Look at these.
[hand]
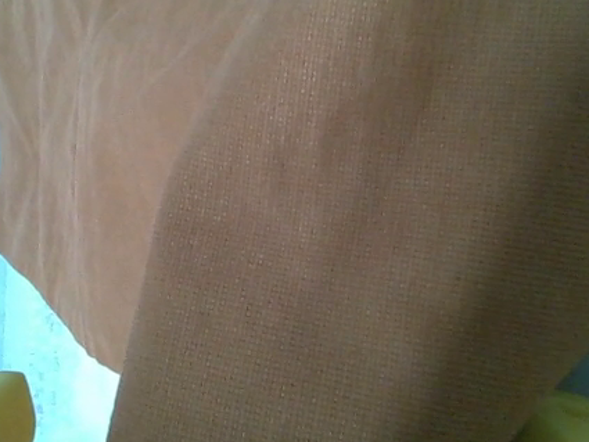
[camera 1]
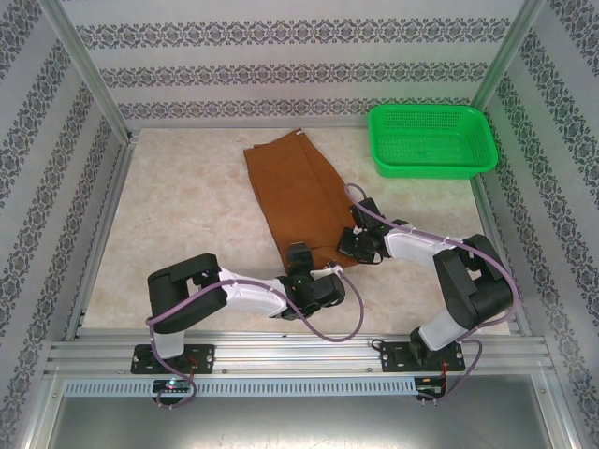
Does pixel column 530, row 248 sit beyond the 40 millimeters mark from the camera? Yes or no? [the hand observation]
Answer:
Yes.
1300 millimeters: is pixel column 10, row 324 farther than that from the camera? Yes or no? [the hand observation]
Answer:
No.
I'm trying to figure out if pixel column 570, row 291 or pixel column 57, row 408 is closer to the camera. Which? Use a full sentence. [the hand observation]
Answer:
Of pixel column 570, row 291 and pixel column 57, row 408, nearest the camera position is pixel column 570, row 291.
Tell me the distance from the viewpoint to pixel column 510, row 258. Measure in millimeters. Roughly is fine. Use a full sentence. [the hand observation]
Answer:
Pixel column 510, row 258 lies at roughly 73 millimeters from the camera.
